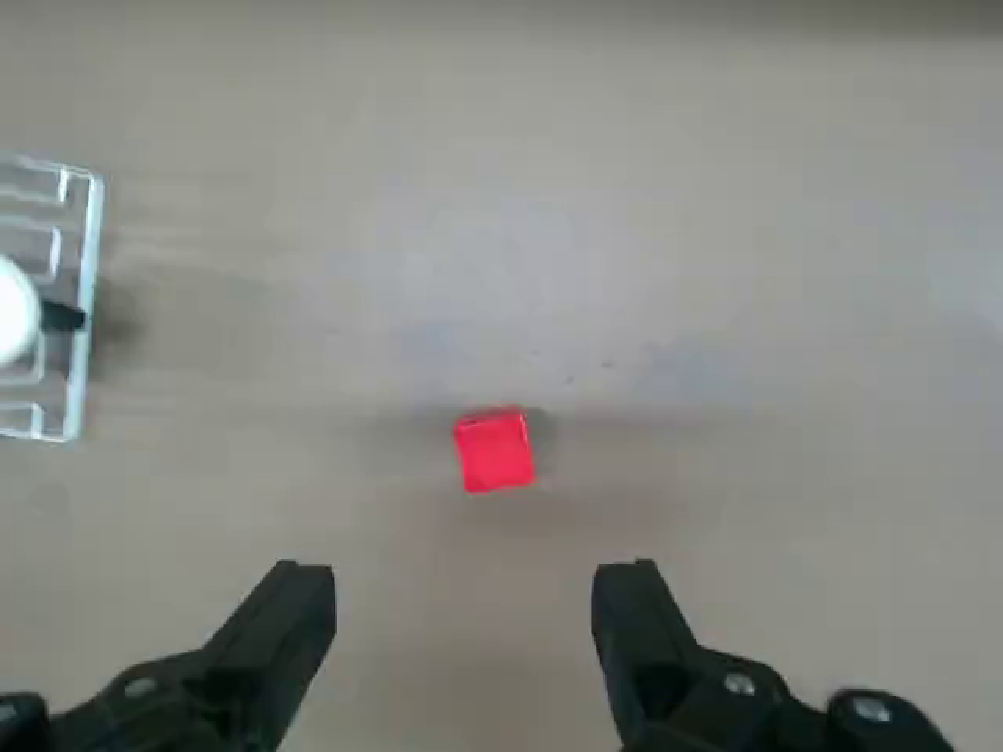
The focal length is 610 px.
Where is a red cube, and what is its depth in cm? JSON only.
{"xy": [492, 439], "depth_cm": 41.9}
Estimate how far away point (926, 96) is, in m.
0.488
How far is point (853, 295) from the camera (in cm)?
50.2
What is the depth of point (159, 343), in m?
0.510
